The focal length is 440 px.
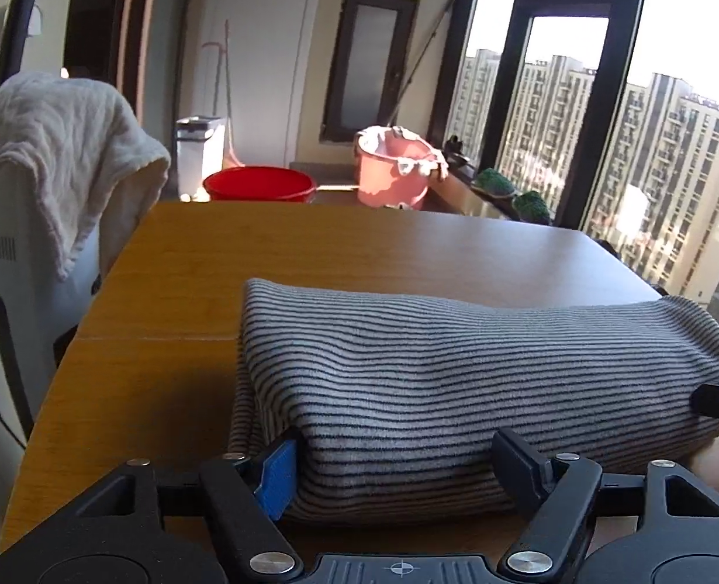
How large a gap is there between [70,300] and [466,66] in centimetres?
249.9

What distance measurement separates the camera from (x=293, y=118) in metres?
2.371

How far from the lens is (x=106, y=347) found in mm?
247

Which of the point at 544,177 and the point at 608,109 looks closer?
the point at 608,109

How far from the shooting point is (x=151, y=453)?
18.4 cm

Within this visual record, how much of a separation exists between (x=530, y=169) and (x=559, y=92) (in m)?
0.375

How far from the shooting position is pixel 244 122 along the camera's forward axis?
2.263 m

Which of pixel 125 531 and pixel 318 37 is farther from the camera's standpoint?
pixel 318 37

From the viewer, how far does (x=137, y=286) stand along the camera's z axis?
314 mm

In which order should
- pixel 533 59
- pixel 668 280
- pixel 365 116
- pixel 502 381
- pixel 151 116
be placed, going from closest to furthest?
pixel 502 381 < pixel 668 280 < pixel 533 59 < pixel 151 116 < pixel 365 116

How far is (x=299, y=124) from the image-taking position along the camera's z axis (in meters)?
2.423

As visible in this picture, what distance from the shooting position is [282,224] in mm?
449

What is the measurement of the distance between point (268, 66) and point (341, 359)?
242.3 centimetres

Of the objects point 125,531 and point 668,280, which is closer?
point 125,531

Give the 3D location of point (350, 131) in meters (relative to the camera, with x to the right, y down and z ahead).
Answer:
(-0.067, -0.968, 2.530)

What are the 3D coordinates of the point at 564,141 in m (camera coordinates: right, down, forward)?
(0.792, -0.613, 1.522)

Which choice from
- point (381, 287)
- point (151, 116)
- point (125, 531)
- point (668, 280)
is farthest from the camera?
point (151, 116)

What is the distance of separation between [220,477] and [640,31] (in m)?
1.662

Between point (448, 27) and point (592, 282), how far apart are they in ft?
7.946

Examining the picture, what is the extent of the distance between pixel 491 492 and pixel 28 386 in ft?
1.660

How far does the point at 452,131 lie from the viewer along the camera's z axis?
2463 millimetres

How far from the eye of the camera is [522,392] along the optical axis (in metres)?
0.160

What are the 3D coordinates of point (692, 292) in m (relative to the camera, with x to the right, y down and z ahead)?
(0.968, -0.023, 1.014)
